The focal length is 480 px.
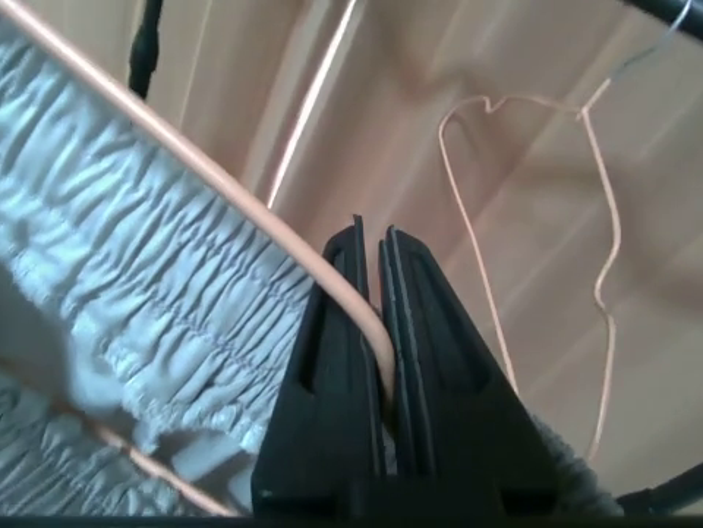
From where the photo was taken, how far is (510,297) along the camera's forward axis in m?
0.627

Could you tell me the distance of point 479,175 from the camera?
22.76 inches

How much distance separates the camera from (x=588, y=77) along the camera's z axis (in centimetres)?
48.8

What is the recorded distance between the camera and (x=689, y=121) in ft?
1.495

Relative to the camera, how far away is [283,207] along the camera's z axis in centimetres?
72.0

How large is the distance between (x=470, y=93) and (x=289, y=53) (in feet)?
0.776

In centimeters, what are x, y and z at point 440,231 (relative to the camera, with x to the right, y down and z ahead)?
(11.8, -4.4, 63.4)

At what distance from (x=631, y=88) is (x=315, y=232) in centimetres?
43.3

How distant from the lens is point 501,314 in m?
0.644

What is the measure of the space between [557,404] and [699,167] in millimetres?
343

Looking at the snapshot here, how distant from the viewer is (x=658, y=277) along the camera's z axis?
517 mm

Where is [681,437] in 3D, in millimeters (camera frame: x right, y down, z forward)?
(400, 211, 579)

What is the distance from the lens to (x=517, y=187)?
0.568 m

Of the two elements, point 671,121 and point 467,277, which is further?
point 467,277

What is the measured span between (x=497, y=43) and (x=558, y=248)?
9.58 inches

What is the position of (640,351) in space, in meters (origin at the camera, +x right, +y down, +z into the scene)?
(0.338, 0.102, 0.558)

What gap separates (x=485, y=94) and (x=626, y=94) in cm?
13.8

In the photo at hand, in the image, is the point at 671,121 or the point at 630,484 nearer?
the point at 671,121

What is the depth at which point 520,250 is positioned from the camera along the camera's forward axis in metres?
0.596
